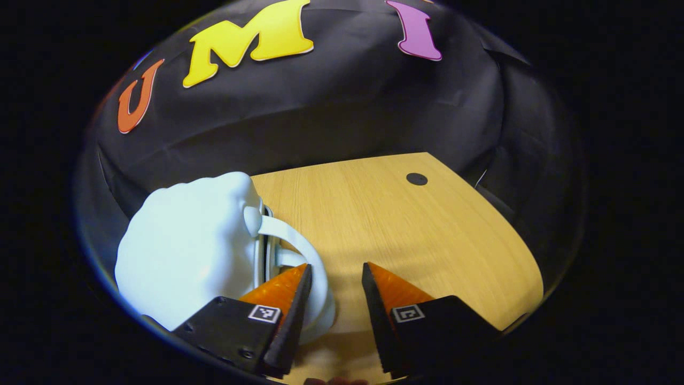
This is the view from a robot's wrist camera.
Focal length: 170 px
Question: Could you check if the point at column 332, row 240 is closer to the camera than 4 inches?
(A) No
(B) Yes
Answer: (A) No

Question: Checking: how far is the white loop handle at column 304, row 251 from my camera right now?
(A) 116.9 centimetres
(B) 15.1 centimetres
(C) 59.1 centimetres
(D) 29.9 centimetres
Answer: (B) 15.1 centimetres

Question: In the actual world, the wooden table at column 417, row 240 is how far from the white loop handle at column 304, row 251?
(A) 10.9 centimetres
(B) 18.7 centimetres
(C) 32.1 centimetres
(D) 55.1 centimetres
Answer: (B) 18.7 centimetres

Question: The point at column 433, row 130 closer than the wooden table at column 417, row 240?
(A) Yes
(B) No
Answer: (B) No

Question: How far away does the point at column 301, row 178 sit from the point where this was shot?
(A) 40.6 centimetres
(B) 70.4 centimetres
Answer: (A) 40.6 centimetres

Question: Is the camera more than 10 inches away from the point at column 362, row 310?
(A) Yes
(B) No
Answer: (B) No

